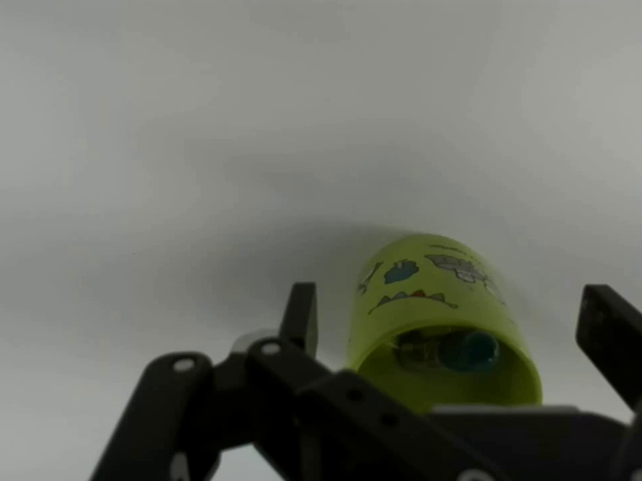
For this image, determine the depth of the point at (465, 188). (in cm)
26.1 centimeters.
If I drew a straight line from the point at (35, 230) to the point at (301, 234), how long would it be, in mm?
159 millimeters.
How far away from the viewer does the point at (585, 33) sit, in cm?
22.4 centimeters.
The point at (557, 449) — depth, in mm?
83 millimeters.
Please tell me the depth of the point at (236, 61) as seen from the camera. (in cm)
25.1 centimeters.
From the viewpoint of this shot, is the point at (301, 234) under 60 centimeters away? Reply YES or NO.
YES.
